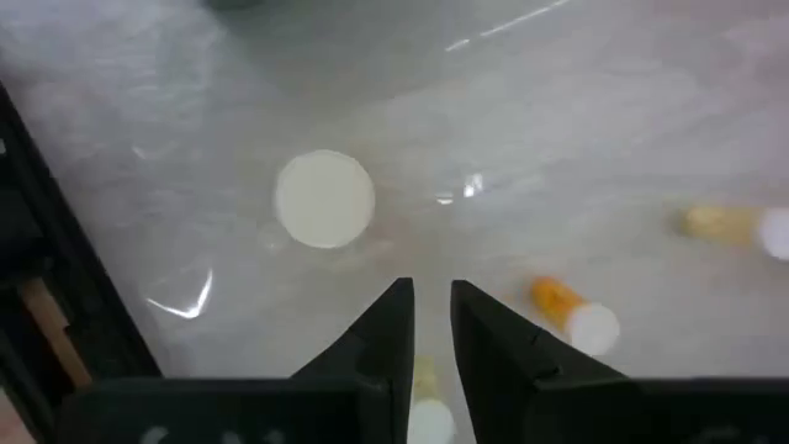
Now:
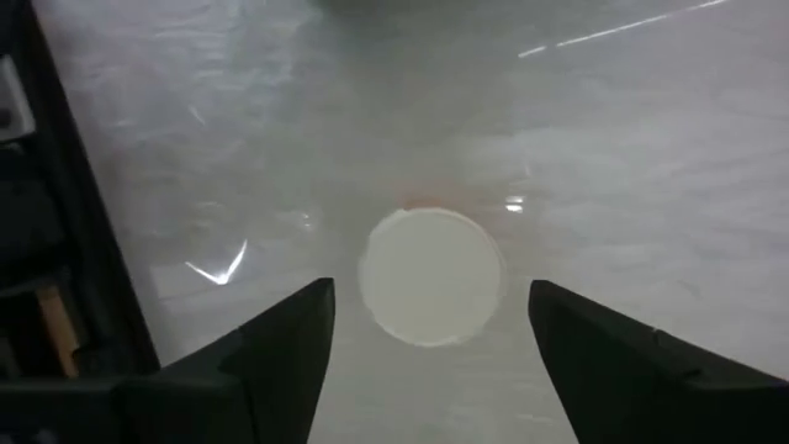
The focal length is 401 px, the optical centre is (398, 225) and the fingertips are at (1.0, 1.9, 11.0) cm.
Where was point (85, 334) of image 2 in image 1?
[73, 313]
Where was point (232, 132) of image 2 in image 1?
[167, 133]
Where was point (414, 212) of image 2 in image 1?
[306, 155]
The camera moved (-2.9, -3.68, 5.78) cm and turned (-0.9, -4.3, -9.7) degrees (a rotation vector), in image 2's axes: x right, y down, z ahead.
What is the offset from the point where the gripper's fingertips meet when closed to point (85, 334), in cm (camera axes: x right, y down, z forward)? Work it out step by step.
Match in image 1: (73, 313)
Lens distortion: small
Without the rotation = (73, 313) rotated by (0.9, 4.3, 9.7) degrees = (112, 251)
Disparity in y = 251 - 334 = -83 px
Pixels from centre = 251 - 225 = 26 px
Depth = (focal length × move down - pixels from centre × move ahead) / disparity = (401 × (-3.68) - 26 × 5.78) / (-83) = (-1475.68 - 150.28) / (-83) = -1625.96 / (-83) = 19.6 cm
Right of the camera ≈ -15.5 cm
Down from the camera ≈ 5.4 cm
From the fingertips = (right, down, depth) - fingertips = (-15.5, 5.4, 19.6) - (1.0, 1.9, 11.0) = (-16.5, 3.5, 8.6) cm
Between the fingers? no
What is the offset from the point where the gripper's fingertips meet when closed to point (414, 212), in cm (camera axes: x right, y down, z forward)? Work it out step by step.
Match in image 1: (306, 155)
Lens distortion: small
Without the rotation = (306, 155) rotated by (0.9, 4.3, 9.7) degrees = (350, 138)
Disparity in y = 138 - 212 = -74 px
Pixels from centre = 138 - 225 = -87 px
Depth = (focal length × move down - pixels from centre × move ahead) / disparity = (401 × (-3.68) - (-87) × 5.78) / (-74) = (-1475.68 - (-502.86)) / (-74) = -972.82 / (-74) = 13.1 cm
Right of the camera = (x - centre x) × depth / focal length = (414 - 398) × 13.1 / 401 = 0.5 cm
Down from the camera = (y - centre y) × depth / focal length = (212 - 225) × 13.1 / 401 = -0.4 cm
From the fingertips = (right, down, depth) - fingertips = (0.5, -0.4, 13.1) - (1.0, 1.9, 11.0) = (-0.5, -2.3, 2.1) cm
Between the fingers? no
